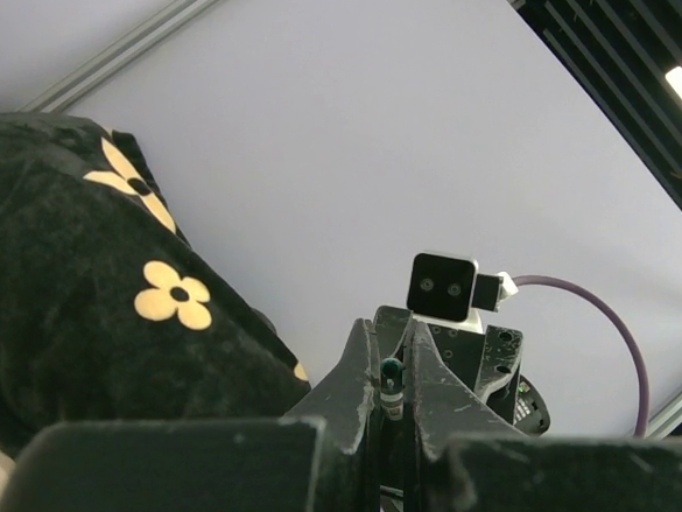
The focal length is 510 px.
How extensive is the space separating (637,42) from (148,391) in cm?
245.9

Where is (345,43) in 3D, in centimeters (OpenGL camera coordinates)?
(1.0, 35.8, -85.8)

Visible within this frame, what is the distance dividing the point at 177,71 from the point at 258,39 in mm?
144

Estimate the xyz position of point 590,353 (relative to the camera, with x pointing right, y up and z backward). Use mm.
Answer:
(423, -166, -810)

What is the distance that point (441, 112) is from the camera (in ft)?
2.771

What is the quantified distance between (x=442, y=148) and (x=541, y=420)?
22.89 inches

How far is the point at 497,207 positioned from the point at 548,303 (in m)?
0.186

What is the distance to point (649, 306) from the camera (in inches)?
31.94

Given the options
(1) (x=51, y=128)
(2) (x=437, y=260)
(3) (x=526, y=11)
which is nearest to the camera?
(2) (x=437, y=260)

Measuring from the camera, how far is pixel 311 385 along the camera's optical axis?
2.706 feet

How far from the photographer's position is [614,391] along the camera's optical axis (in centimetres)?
80.4

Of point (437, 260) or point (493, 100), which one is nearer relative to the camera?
point (437, 260)

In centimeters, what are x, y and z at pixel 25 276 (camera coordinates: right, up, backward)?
(-34.6, -2.3, -59.0)

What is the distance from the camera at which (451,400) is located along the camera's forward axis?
9.0cm

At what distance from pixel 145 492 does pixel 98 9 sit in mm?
885

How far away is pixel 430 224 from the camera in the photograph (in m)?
0.836

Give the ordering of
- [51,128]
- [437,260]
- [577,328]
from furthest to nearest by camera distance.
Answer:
[577,328] > [51,128] > [437,260]

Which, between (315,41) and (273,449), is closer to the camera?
(273,449)

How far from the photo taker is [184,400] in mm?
612

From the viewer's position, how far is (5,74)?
2.494 feet

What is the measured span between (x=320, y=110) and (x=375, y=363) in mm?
786

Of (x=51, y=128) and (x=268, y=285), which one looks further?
(x=268, y=285)

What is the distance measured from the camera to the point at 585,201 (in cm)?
82.7
